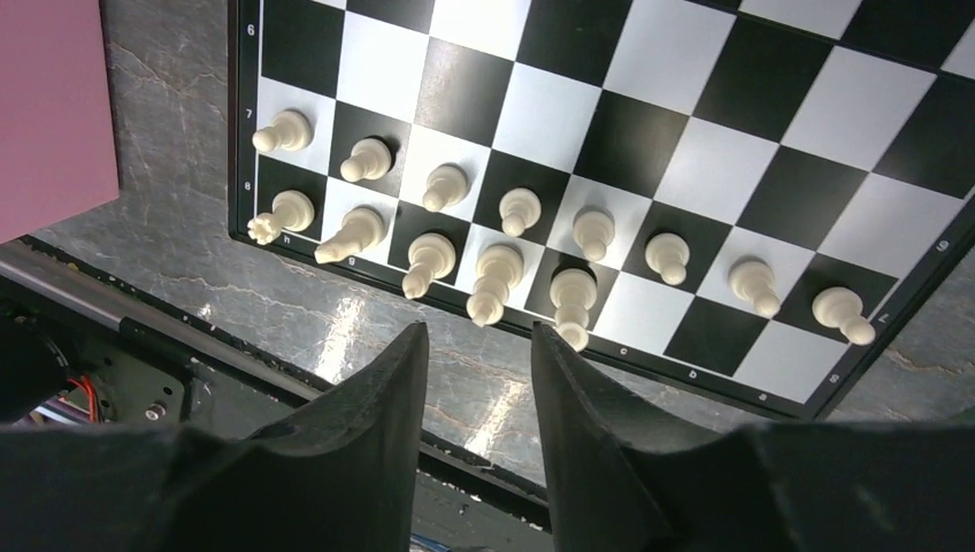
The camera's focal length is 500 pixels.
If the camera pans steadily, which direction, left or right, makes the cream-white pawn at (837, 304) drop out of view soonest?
left

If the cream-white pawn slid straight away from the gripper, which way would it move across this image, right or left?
right

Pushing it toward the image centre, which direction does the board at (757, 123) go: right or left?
left

